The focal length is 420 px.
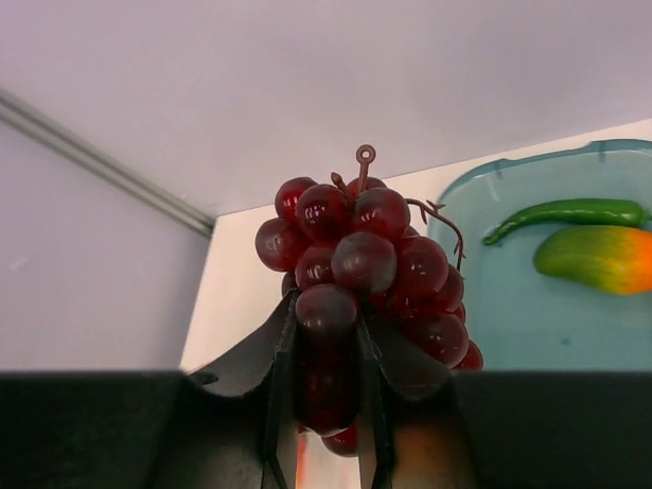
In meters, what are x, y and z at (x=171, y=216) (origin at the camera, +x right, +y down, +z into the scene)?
(-0.290, -0.052, 0.782)

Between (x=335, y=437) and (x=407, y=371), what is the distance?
0.186ft

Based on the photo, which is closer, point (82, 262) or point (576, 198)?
point (576, 198)

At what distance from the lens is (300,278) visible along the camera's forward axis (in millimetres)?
135

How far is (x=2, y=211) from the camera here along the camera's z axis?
561 millimetres

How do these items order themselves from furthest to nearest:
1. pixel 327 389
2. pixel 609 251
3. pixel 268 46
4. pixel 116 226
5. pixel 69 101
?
pixel 116 226 → pixel 69 101 → pixel 268 46 → pixel 609 251 → pixel 327 389

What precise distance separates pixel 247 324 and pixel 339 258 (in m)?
0.573

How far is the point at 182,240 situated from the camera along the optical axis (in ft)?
2.641

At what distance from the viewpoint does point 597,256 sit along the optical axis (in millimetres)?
384

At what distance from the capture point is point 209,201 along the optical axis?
77.5cm

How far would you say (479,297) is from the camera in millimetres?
489

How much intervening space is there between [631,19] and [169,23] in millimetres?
444

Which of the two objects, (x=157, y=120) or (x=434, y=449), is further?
(x=157, y=120)

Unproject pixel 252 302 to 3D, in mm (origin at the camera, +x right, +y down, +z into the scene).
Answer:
(-119, 95, 679)

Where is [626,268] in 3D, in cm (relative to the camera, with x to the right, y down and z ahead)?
(27.2, 2.2, 36.8)

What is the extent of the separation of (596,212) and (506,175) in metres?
0.099

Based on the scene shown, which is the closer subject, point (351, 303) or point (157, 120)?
point (351, 303)

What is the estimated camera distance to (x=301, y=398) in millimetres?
107

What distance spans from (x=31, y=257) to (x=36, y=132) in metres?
0.179

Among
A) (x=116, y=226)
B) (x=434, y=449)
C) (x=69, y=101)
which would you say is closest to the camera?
(x=434, y=449)

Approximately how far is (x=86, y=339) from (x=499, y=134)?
0.662 m

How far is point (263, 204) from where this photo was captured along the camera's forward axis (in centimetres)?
76.3

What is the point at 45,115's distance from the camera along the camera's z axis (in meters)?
0.592
